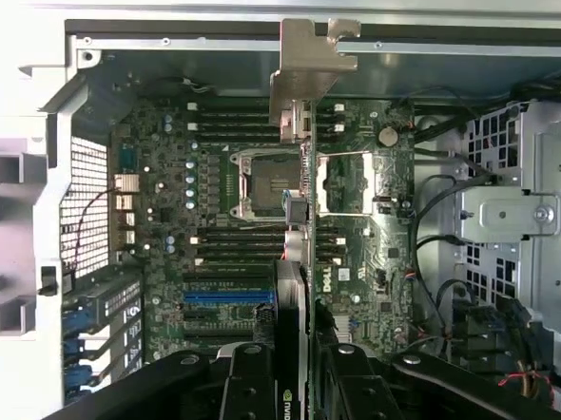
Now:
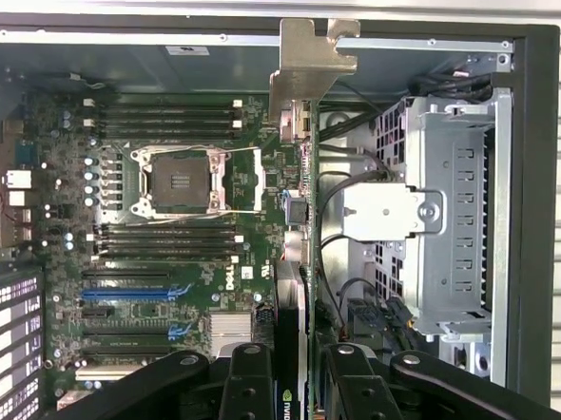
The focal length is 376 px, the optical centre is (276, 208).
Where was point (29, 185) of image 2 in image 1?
[136, 189]
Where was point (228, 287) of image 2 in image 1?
[325, 289]
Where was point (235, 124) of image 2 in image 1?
[337, 127]
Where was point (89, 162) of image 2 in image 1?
[191, 165]
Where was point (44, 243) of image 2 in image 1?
[146, 247]
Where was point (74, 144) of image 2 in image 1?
[174, 148]
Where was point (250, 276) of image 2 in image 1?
[347, 278]
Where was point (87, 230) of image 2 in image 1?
[187, 233]
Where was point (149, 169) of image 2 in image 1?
[249, 172]
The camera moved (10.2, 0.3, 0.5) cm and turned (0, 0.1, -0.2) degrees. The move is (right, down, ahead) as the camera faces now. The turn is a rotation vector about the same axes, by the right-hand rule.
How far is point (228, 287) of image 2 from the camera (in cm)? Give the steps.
In image 1: (325, 289)
Lens distortion: small
Without the rotation = (325, 289) rotated by (0, -0.1, 0.2) degrees = (324, 289)
Disparity in x = 324 - 228 = 96 px
Pixels from centre = 324 - 276 = 48 px
Depth = (focal length * move right - pixels from centre * move ahead) / disparity = (376 * 10.2 - 48 * 0.5) / 96 = (3835.2 - 24) / 96 = 3811.2 / 96 = 39.7 cm
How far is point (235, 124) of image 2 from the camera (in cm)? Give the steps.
In image 1: (337, 127)
Lens distortion: small
Without the rotation = (337, 127) rotated by (0, -0.1, 0.2) degrees = (337, 127)
Disparity in x = 337 - 235 = 102 px
Pixels from centre = 337 - 276 = 61 px
Depth = (focal length * move right - pixels from centre * move ahead) / disparity = (376 * 10.2 - 61 * 0.5) / 102 = (3835.2 - 30.5) / 102 = 3804.7 / 102 = 37.3 cm
